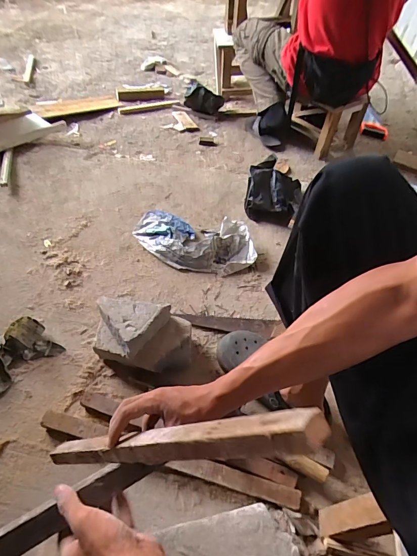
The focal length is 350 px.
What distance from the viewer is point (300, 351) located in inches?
15.25

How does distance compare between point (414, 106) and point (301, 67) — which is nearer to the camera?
point (301, 67)

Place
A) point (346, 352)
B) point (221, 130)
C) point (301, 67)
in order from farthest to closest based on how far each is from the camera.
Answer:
point (221, 130)
point (301, 67)
point (346, 352)

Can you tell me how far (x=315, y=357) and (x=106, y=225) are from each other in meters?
0.840

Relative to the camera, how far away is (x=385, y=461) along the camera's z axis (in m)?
0.399

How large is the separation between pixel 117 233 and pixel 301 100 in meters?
0.893

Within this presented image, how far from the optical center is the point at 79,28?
2210 millimetres

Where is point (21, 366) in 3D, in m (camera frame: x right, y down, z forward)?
(-0.410, 0.194, 0.762)

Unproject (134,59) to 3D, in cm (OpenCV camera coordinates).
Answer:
(-42.3, -125.2, 199.0)

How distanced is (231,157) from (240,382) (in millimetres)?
1175

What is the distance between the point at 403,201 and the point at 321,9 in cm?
121.7

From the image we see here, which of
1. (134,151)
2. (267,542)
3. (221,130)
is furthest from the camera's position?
(221,130)

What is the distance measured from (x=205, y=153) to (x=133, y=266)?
0.708 metres

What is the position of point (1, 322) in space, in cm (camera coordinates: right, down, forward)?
(-49.4, 10.5, 83.0)

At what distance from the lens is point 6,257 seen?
3.171ft

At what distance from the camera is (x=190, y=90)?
153.1 centimetres

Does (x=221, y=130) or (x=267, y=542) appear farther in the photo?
(x=221, y=130)

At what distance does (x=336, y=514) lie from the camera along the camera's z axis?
562 mm

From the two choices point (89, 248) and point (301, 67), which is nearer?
point (89, 248)

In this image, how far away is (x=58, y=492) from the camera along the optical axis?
0.386m

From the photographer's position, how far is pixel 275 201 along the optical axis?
1.095m

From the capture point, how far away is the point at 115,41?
211.3cm

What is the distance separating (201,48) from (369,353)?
2403 mm
